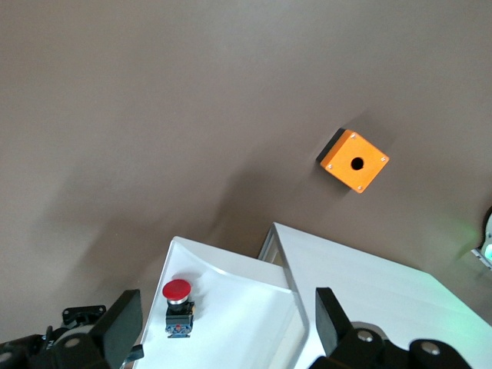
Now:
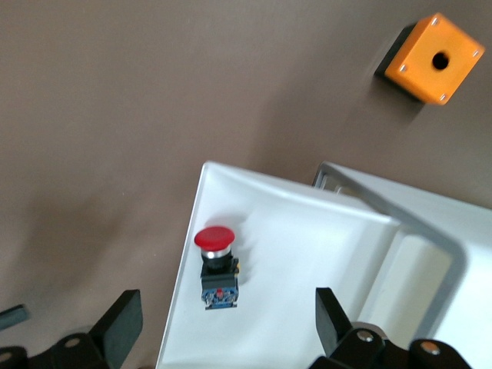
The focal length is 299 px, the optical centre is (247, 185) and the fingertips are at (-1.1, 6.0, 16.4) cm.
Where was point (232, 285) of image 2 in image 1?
[187, 322]
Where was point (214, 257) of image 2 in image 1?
[175, 304]
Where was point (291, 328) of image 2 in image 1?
[231, 352]
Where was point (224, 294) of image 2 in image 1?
[181, 328]
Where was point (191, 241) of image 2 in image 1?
[160, 289]
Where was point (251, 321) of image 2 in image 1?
[202, 346]
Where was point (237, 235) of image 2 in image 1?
[194, 286]
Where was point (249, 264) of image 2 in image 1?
[202, 305]
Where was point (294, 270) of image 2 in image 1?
[233, 313]
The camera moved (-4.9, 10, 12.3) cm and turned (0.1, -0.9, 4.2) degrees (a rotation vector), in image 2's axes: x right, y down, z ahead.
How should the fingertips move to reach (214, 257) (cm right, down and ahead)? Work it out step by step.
In image 1: (175, 304)
Lens distortion: small
Without the rotation = (175, 304) rotated by (-0.1, 0.9, -4.2) degrees = (189, 309)
Shift in y = 309 - 257 = 52 px
Pixels from centre = 309 - 185 = 124 px
Depth = (focal length · move down - pixels from centre · move ahead) / shift = (299 · 10 - 124 · 12.3) / 52 = (2990 - 1525.2) / 52 = 1464.8 / 52 = 28.2 cm
Right of the camera = (x - centre x) · depth / focal length = (214 - 247) · 28.2 / 299 = -3.1 cm
Down from the camera = (y - centre y) · depth / focal length = (257 - 185) · 28.2 / 299 = 6.8 cm
From the fingertips = (right, down, depth) - fingertips = (-3.1, 6.8, 28.2) - (-1.1, 6.0, 16.4) = (-2.0, 0.8, 11.8) cm
Would closing now pinch that exact spot? no
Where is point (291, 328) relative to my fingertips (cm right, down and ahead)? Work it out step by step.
In image 1: (231, 352)
Lens distortion: small
Without the rotation = (231, 352) rotated by (-0.1, 0.9, -4.2) degrees = (248, 353)
Shift in x = 248 - 291 = -43 px
Pixels from centre = 248 - 247 = 1 px
Depth = (focal length · move right - pixels from centre · move ahead) / shift = (299 · (-4.9) - 1 · 12.3) / (-43) = (-1465.1 - 12.3) / (-43) = -1477.4 / (-43) = 34.4 cm
Right of the camera ≈ 5.1 cm
Down from the camera ≈ 16.6 cm
From the fingertips = (right, down, depth) - fingertips = (5.1, 16.6, 34.4) - (-1.1, 6.0, 16.4) = (6.2, 10.6, 18.0) cm
Would closing now pinch that exact spot? no
